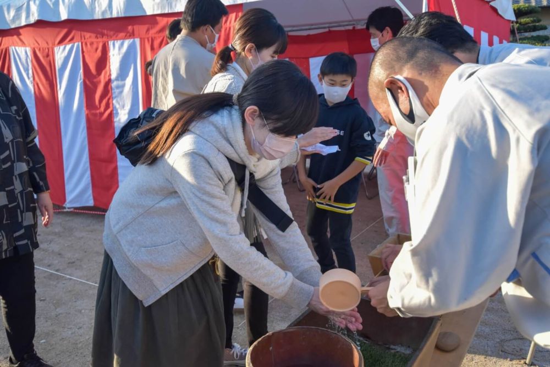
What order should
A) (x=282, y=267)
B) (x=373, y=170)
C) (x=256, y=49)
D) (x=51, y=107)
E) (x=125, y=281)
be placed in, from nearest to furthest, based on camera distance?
1. (x=125, y=281)
2. (x=256, y=49)
3. (x=282, y=267)
4. (x=51, y=107)
5. (x=373, y=170)

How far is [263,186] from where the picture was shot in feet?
6.20

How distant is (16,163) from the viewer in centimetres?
235

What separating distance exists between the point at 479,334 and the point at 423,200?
243 centimetres

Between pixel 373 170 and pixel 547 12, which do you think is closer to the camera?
pixel 373 170

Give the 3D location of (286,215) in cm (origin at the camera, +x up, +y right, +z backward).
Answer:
(-13, 5, -188)

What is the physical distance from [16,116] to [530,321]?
234 centimetres

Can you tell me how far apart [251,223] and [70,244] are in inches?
124

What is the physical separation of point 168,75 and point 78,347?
1.85 m

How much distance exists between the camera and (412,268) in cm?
111

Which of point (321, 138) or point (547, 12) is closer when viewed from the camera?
point (321, 138)

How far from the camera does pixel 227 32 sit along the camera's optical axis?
4.34 meters

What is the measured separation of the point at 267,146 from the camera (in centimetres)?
162

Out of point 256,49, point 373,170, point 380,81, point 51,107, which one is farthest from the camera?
point 373,170

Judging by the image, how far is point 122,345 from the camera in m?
1.66

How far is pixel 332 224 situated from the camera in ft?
11.1

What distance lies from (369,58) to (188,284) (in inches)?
237

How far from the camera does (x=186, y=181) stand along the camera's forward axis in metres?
1.48

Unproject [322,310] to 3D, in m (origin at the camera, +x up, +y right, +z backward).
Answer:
(-0.44, 0.16, -1.66)

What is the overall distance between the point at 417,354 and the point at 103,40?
15.5ft

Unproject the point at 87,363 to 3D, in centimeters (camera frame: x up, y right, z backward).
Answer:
(-105, -110, -282)

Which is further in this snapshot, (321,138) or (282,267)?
(282,267)

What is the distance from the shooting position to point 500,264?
1.01 m
